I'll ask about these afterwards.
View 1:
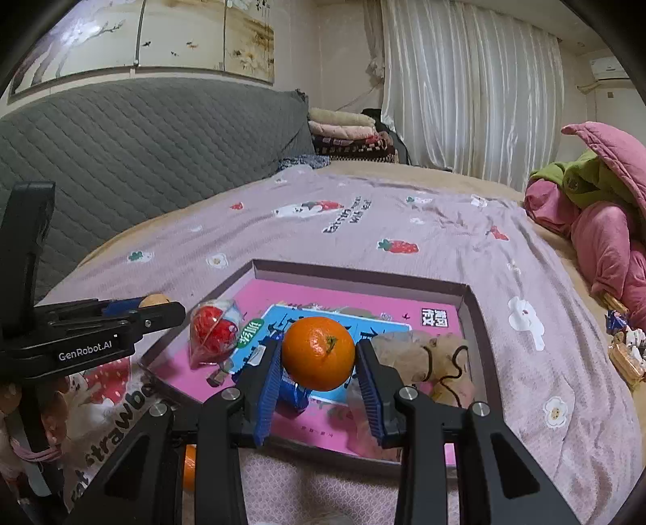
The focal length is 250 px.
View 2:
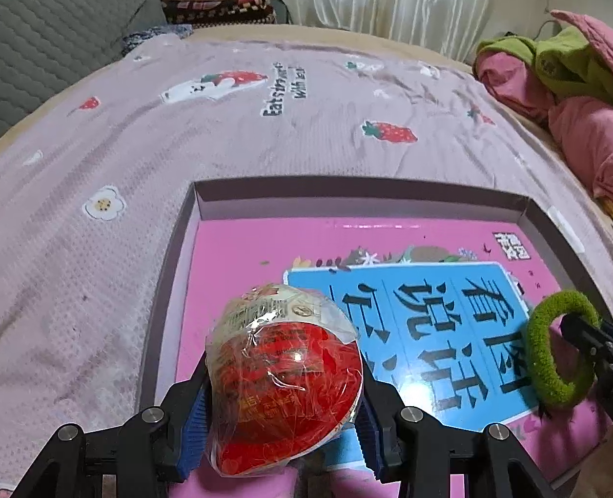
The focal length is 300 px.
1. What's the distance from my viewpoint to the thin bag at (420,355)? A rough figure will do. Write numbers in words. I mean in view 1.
fourteen centimetres
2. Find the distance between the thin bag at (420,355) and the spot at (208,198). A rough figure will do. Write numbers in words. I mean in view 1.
ninety-eight centimetres
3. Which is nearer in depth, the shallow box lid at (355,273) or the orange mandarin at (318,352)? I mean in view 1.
the orange mandarin
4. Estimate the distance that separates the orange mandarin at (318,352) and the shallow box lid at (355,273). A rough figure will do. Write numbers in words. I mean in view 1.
twenty-two centimetres
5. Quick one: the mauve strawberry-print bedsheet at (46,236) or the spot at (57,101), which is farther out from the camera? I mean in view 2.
the spot at (57,101)
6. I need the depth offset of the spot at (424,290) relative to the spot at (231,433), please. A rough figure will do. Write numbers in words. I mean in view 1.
twenty-three centimetres
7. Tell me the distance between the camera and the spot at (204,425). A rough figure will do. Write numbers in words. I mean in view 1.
six centimetres
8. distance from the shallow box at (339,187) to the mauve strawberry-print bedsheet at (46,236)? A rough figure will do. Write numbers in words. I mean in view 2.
twenty-three centimetres
